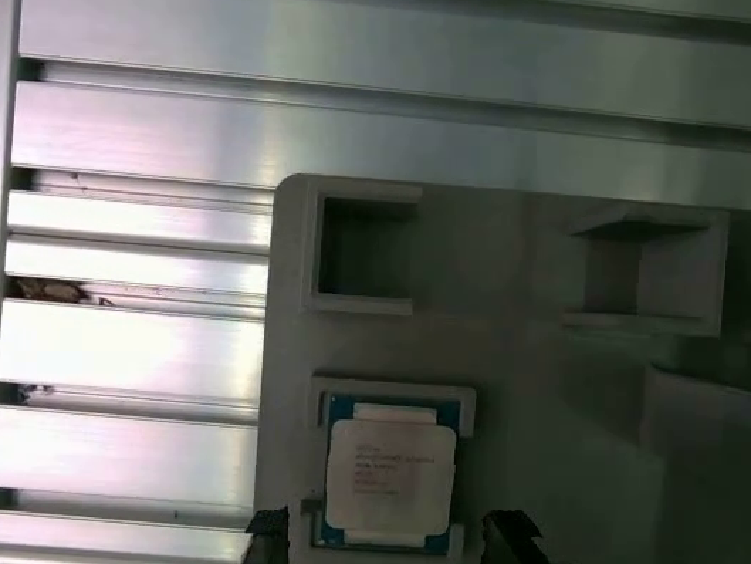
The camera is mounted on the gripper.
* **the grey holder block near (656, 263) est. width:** 4.6 centimeters
